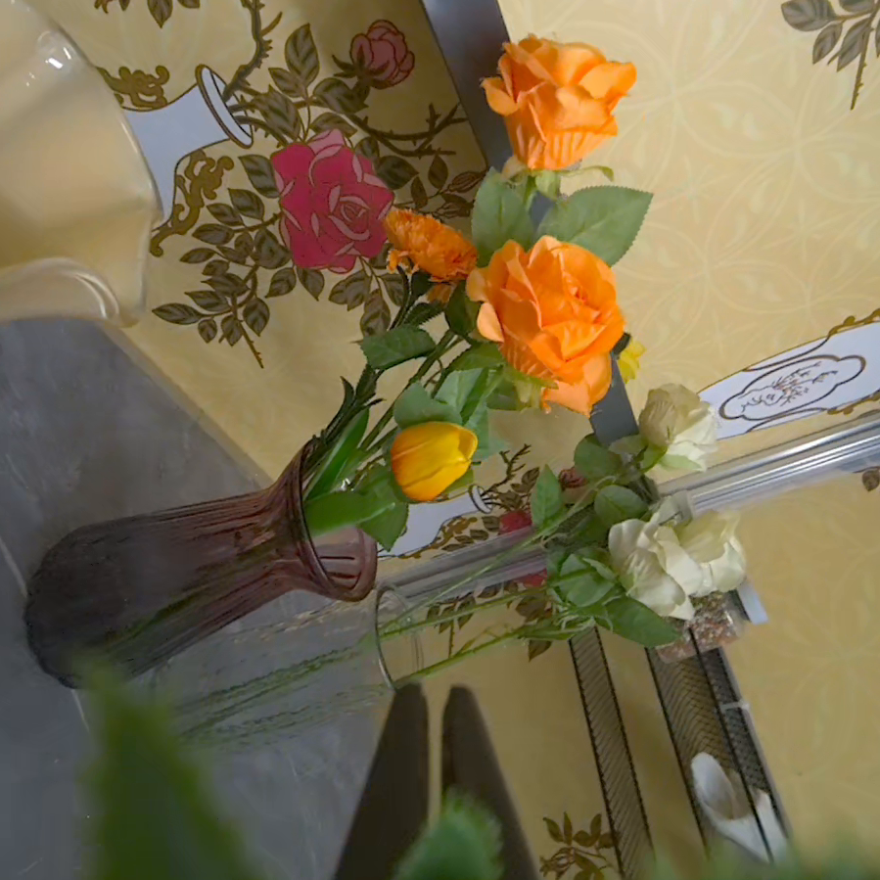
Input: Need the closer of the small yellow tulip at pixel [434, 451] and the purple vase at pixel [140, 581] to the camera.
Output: The small yellow tulip.
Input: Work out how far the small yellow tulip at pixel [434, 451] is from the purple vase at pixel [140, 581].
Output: Approx. 23.2 centimetres.
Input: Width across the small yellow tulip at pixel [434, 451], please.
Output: Approx. 4.1 centimetres.
